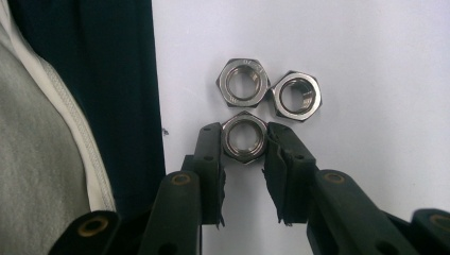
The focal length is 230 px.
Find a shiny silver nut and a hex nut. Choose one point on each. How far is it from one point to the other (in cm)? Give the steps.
Shiny silver nut: at (239, 66), depth ≈ 10.1 cm
Hex nut: at (297, 79), depth ≈ 10.2 cm
Difference across the image ≈ 2.6 cm
Depth difference = 10.2 - 10.1 = 0.1 cm
Total distance = √(difference across the image² + depth difference²) = √(2.6² + 0.1²) = 2.6 cm
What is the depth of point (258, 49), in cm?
10.9
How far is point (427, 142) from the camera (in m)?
0.111
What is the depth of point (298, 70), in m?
0.110
